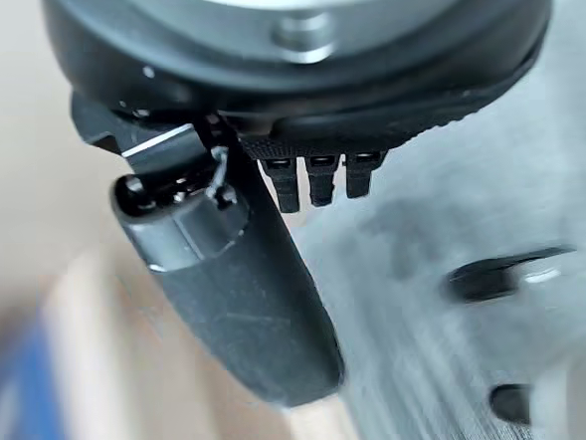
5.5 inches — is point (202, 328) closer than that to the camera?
yes
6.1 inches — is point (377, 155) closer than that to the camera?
yes
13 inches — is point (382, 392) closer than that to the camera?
no
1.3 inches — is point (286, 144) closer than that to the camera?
no
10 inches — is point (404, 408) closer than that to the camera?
no
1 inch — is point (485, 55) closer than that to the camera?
no
